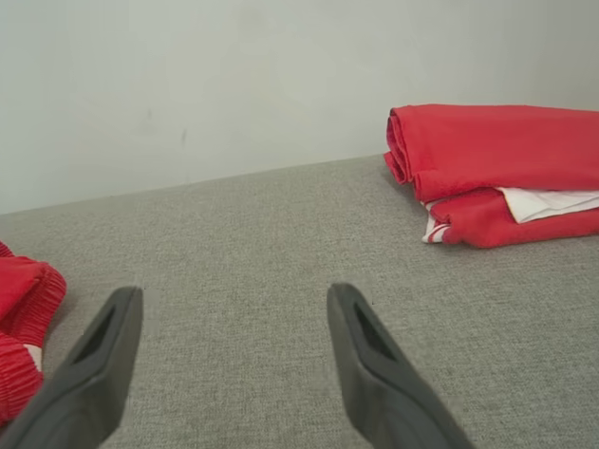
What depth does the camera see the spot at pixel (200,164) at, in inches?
Its depth is about 22.3 inches.

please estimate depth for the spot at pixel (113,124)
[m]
Maybe 0.540 metres.

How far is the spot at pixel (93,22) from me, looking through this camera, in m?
0.493 metres.

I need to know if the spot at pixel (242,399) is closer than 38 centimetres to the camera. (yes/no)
Yes.

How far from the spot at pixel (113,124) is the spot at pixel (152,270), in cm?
Roughly 32.5 centimetres in a straight line.

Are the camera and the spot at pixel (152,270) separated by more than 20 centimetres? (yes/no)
Yes.

